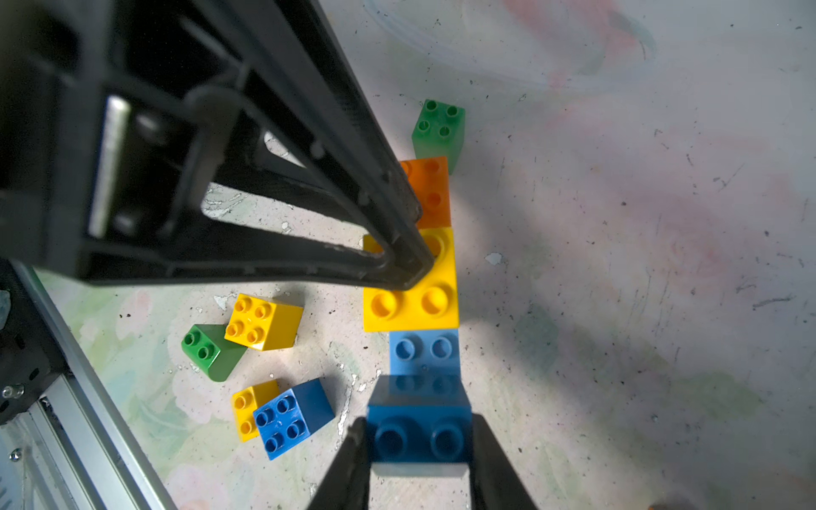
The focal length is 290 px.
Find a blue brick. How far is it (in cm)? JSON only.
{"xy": [296, 413], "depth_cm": 19.0}
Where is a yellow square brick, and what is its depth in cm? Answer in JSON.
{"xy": [264, 323], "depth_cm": 20.3}
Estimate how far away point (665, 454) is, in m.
0.19
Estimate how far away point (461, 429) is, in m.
0.08
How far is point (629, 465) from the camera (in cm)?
19.2
